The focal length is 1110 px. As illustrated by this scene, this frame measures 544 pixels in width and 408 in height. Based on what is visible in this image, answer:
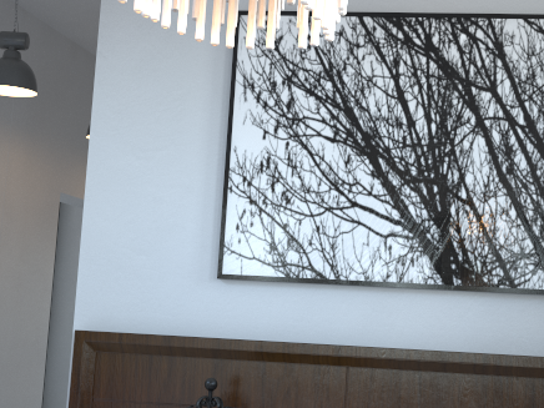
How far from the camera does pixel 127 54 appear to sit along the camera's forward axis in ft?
17.8

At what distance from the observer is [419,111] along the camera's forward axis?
5046 millimetres

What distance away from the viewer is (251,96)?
5233 millimetres

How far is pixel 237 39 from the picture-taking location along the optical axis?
5.28 metres

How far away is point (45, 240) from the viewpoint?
8071 millimetres

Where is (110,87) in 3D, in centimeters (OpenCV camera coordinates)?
(-78, -56, 543)

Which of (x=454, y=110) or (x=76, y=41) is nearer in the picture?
(x=454, y=110)

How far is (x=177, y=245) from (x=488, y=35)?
68.8 inches

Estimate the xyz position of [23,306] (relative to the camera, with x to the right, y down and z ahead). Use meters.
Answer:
(-1.70, 0.70, 7.76)

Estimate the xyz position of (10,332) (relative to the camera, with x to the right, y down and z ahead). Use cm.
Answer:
(-174, 86, 760)

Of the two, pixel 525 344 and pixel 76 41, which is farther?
pixel 76 41

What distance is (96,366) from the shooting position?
5.24 meters

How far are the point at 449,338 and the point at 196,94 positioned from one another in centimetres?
167

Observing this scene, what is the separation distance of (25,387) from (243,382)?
127 inches

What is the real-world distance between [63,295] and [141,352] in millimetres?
6449

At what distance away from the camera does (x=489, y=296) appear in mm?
4909

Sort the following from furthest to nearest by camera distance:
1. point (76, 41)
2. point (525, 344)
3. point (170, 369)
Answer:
point (76, 41)
point (170, 369)
point (525, 344)

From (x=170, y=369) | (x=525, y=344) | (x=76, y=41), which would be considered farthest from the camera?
(x=76, y=41)

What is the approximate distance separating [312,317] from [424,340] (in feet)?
1.73

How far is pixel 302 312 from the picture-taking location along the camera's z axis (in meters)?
5.09

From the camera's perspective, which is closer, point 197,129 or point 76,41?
point 197,129

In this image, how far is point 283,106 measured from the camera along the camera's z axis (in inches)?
204

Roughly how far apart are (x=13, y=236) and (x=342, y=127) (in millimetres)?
3252
